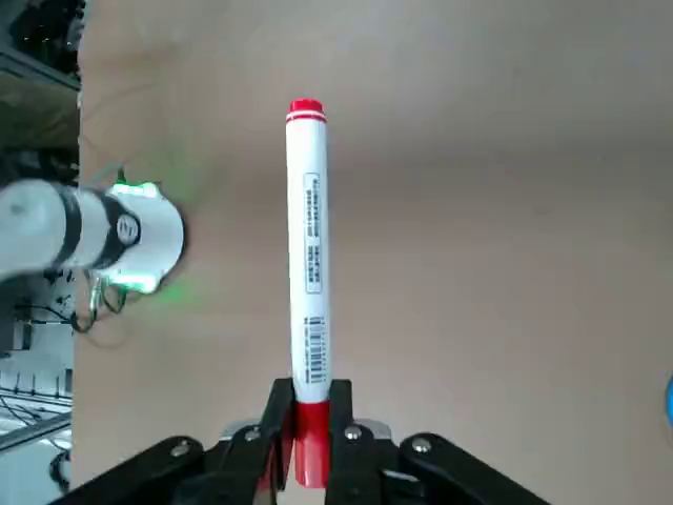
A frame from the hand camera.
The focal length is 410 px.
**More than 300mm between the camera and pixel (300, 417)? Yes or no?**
No

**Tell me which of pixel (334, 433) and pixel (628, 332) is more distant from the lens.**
Pixel (628, 332)

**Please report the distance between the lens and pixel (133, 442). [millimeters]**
714mm

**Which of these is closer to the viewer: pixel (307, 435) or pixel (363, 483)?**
Pixel (363, 483)

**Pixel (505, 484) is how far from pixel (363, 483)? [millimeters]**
31mm

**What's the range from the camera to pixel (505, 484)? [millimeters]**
87mm

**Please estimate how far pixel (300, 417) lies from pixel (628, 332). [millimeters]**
497mm

